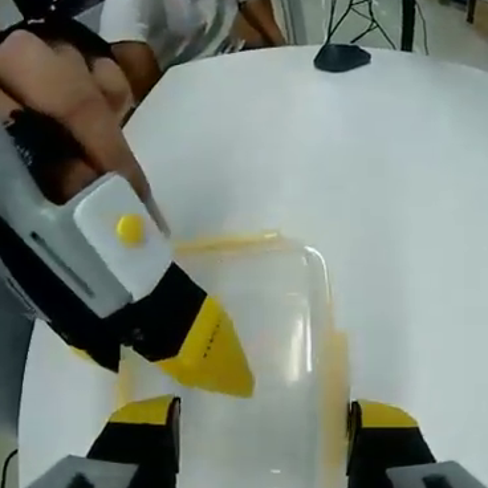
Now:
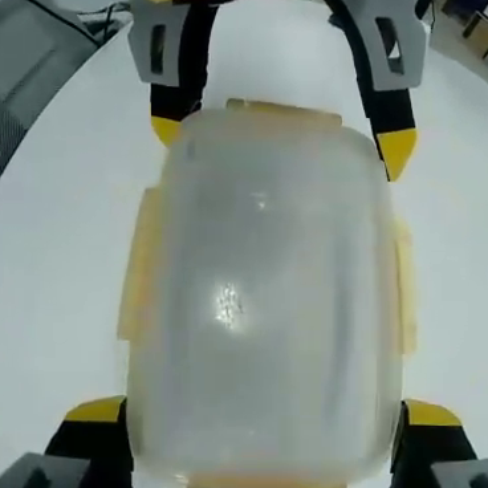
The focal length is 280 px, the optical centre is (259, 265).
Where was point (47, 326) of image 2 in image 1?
[92, 413]
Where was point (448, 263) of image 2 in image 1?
[455, 327]
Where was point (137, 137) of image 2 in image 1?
hidden
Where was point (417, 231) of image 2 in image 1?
[414, 301]
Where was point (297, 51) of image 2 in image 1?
[281, 118]
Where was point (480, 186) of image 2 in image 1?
out of view
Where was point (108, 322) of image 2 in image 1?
hidden
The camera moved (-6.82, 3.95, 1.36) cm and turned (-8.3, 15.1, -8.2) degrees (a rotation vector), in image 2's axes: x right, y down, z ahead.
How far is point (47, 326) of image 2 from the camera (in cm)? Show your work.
Match in image 1: (92, 413)
Lens distortion: too large to triangulate
Depth ~ 15.2 cm
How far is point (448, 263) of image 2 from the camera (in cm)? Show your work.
Match in image 1: (455, 327)
Lens distortion: too large to triangulate
Depth ~ 20.1 cm
